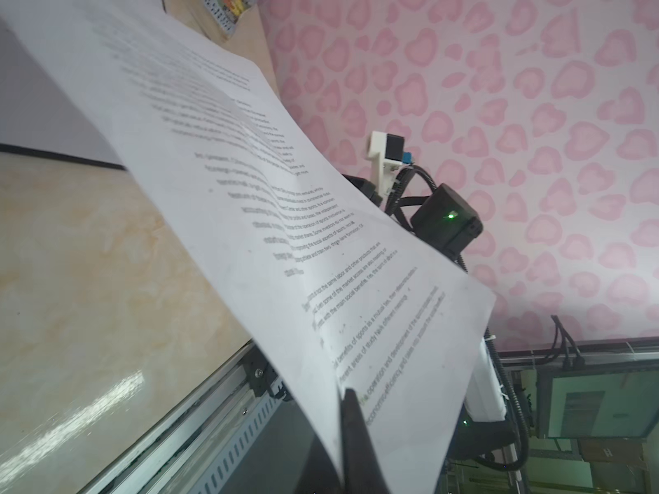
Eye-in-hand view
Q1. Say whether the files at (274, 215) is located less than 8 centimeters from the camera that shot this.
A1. No

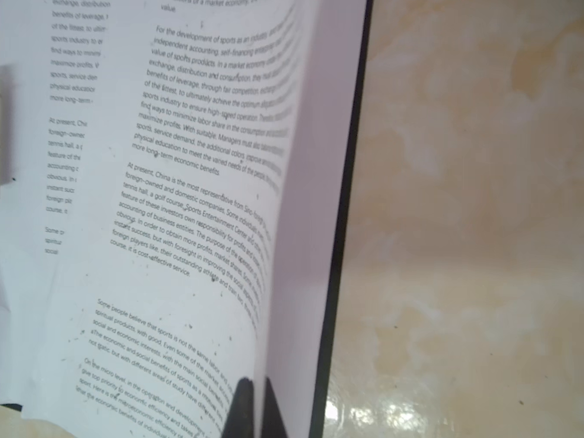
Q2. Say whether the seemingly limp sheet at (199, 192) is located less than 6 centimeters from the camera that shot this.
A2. No

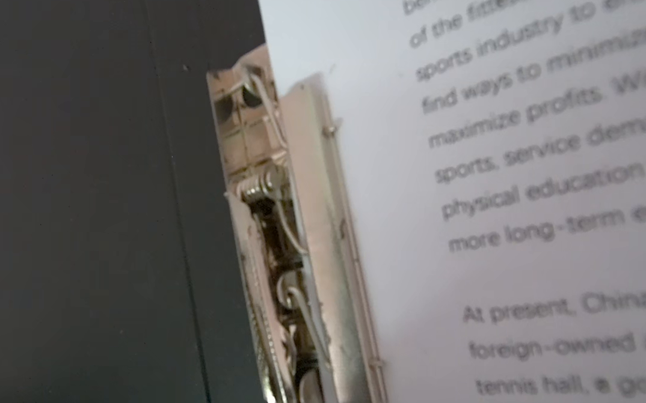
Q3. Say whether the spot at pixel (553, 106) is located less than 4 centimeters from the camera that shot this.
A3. No

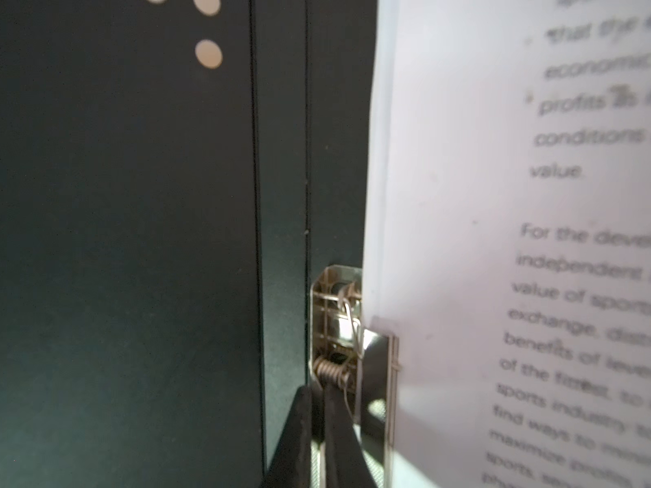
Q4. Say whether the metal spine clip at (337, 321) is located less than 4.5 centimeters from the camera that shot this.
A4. No

